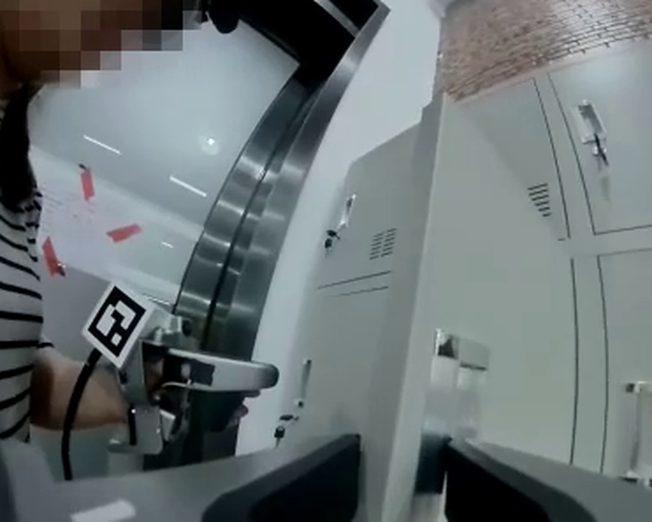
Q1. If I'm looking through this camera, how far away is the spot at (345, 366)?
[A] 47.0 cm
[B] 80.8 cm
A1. [A] 47.0 cm

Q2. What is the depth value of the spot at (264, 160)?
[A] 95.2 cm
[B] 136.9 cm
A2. [A] 95.2 cm

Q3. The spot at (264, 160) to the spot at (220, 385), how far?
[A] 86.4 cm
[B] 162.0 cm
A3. [A] 86.4 cm

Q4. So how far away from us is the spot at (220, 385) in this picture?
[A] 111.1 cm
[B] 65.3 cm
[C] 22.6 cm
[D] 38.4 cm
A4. [C] 22.6 cm

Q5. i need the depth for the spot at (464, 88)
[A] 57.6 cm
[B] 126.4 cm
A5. [B] 126.4 cm

